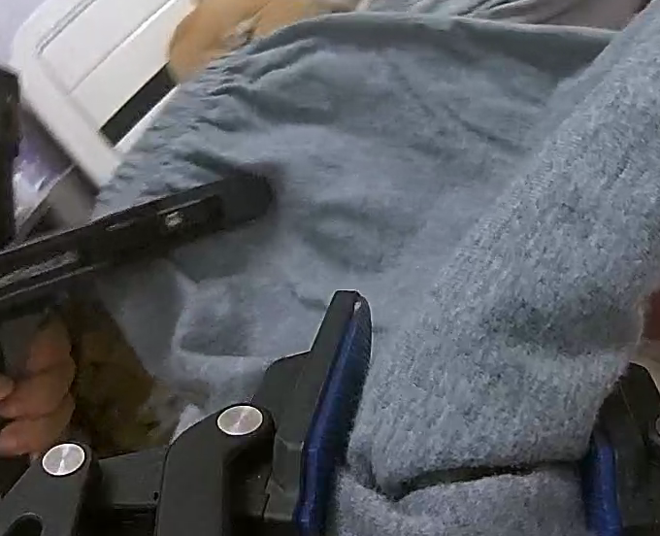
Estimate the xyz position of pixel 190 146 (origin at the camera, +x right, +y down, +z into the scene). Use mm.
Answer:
(-60, -49, 246)

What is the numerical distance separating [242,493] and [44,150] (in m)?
1.42

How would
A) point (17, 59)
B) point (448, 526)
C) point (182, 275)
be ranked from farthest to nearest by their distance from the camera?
point (17, 59), point (182, 275), point (448, 526)

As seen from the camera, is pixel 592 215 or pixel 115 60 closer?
pixel 592 215

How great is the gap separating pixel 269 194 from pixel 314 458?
16.4 centimetres

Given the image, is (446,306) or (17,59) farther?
(17,59)

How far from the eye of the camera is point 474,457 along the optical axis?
82 millimetres

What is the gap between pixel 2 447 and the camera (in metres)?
0.23

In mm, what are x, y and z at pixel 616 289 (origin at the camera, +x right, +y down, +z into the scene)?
(42, 4, 82)

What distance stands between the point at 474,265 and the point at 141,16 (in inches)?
55.41

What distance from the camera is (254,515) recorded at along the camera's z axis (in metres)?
0.08

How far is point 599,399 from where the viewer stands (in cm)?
8.3

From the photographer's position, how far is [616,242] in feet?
0.27

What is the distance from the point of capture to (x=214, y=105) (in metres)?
0.25

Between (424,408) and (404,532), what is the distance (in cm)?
2.0

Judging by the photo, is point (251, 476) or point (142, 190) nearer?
point (251, 476)

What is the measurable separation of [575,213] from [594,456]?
0.04 meters

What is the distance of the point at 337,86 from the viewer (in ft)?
0.76

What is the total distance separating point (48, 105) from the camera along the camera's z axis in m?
1.26

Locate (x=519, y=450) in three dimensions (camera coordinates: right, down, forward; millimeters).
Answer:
(26, 27, 80)

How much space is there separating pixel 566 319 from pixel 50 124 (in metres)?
1.42

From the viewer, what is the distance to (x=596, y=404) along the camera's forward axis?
3.26 inches

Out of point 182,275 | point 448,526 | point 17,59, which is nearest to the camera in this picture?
point 448,526
